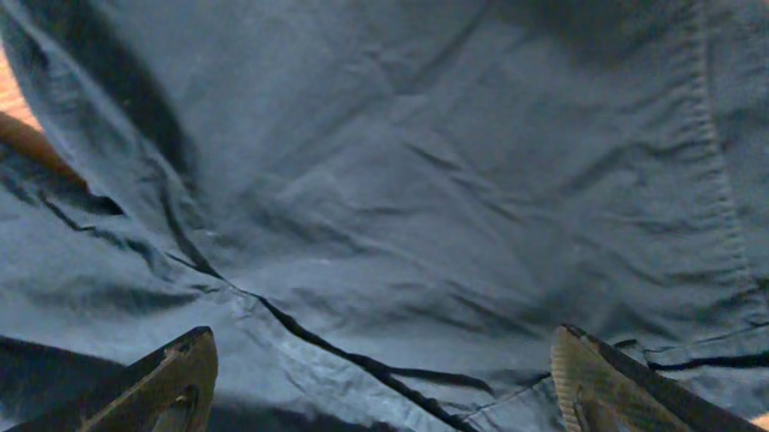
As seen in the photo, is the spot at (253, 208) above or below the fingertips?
above

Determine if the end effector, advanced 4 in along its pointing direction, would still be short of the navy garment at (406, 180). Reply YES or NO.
YES

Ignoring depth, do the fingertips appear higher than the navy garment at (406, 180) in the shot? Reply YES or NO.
NO

